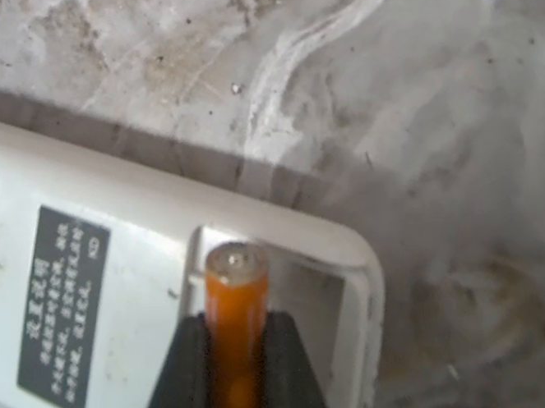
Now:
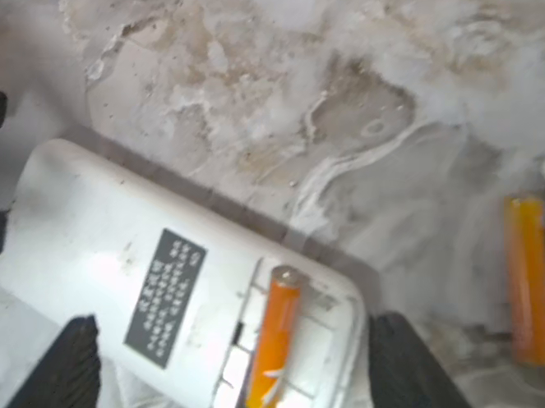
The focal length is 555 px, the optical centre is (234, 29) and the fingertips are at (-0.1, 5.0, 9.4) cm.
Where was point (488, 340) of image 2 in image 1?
out of view
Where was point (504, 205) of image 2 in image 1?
out of view
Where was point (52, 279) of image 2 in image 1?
out of view
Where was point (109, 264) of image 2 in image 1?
out of view
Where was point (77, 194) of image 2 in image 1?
out of view
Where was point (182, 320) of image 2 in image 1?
[93, 344]
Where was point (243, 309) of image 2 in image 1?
[183, 315]
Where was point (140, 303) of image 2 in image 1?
[28, 326]
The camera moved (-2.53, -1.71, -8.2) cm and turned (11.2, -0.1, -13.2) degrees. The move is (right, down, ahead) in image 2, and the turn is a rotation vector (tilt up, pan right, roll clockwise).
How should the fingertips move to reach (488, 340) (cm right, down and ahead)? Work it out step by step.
Same point in image 1: out of view, so can't triangulate
Depth by eye ~ 16.7 cm
Right of the camera ~ 7.7 cm
Down from the camera ~ 8.8 cm
Offset = (right, down, depth) - fingertips = (7.7, 8.8, 16.7) - (-0.1, 5.0, 9.4) = (7.8, 3.8, 7.3) cm
Would the fingertips close on that exact spot? no
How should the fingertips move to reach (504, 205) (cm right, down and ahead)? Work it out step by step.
Same point in image 1: out of view, so can't triangulate
Depth by eye ~ 17.4 cm
Right of the camera ~ 8.5 cm
Down from the camera ~ 5.2 cm
Offset = (right, down, depth) - fingertips = (8.5, 5.2, 17.4) - (-0.1, 5.0, 9.4) = (8.6, 0.2, 8.0) cm
Would the fingertips close on that exact spot? no
